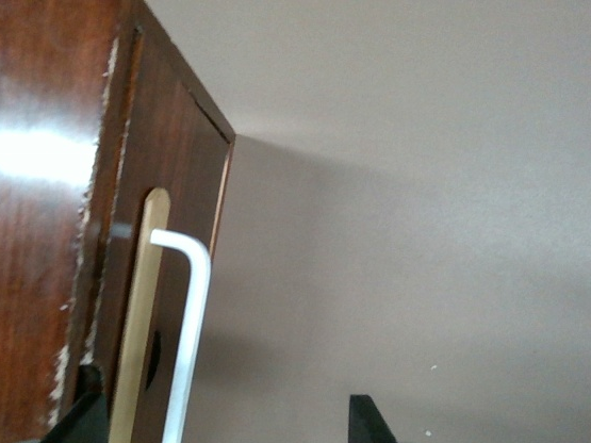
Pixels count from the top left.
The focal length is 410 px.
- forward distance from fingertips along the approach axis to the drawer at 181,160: 8.7 cm
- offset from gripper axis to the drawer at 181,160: 3.2 cm left / 11.3 cm up
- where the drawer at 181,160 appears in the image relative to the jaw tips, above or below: above
